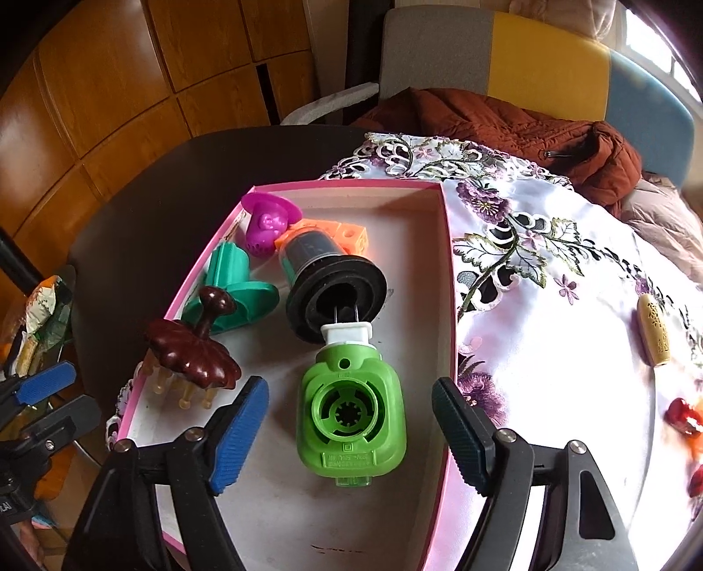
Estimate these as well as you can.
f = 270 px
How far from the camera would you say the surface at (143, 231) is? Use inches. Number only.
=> 12.0
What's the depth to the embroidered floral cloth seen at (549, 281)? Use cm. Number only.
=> 17.3
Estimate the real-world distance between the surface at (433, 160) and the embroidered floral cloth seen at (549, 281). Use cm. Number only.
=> 19.7
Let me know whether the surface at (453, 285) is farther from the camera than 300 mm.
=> Nope
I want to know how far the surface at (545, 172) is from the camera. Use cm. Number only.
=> 27.4
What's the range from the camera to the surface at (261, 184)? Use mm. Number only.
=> 306
